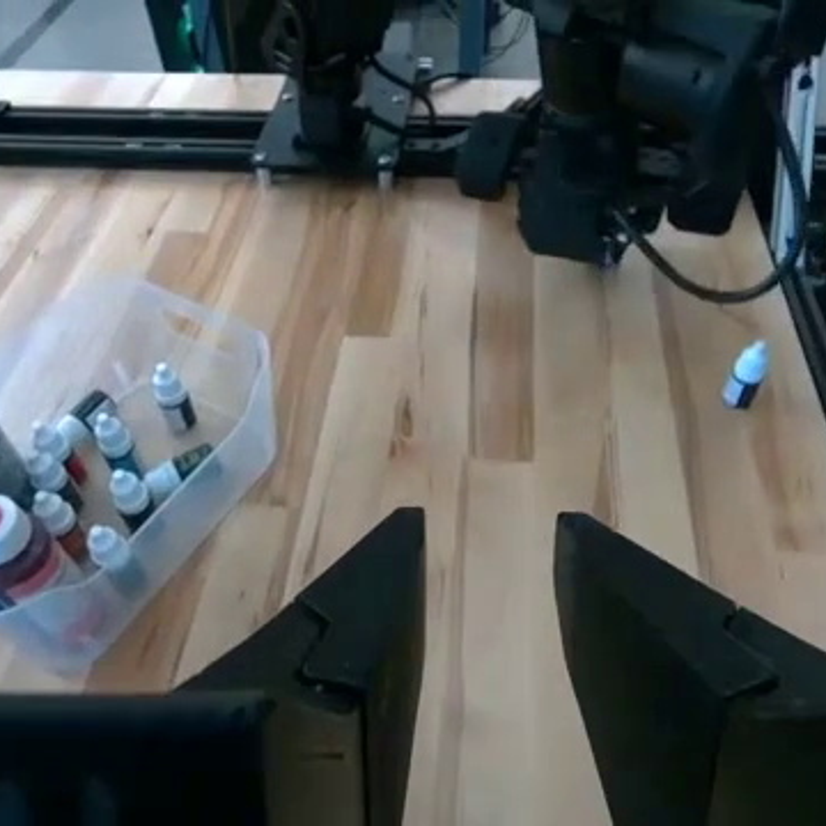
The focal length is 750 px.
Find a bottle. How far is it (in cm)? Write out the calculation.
Location: (170, 398)
Opposite edges: (158, 366), (186, 429)
Apparent span = sqrt((186 - 158)**2 + (429 - 366)**2) = 69 px
Physical span ~ 4.4 cm
Depth = focal length * physical span / apparent span = 750 * 4.4 / 69 = 47.8 cm
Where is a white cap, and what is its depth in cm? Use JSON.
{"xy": [131, 494], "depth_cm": 40.1}
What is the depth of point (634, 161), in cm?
45.6
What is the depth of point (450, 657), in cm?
38.1
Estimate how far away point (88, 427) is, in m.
0.459
